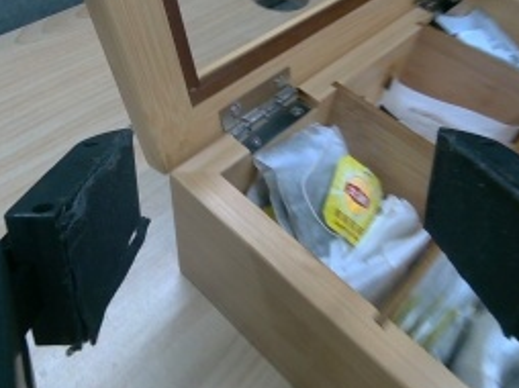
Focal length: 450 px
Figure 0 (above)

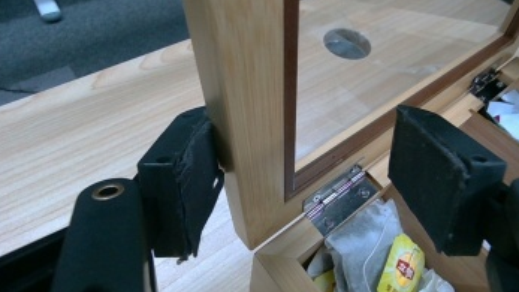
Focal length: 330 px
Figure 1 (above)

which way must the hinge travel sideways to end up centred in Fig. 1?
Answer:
left
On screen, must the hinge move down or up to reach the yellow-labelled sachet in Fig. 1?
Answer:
down
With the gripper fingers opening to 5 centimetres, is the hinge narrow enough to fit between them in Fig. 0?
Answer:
Yes.
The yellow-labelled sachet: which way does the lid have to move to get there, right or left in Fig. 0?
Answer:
right
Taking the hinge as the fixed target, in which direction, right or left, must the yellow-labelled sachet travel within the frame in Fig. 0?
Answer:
left
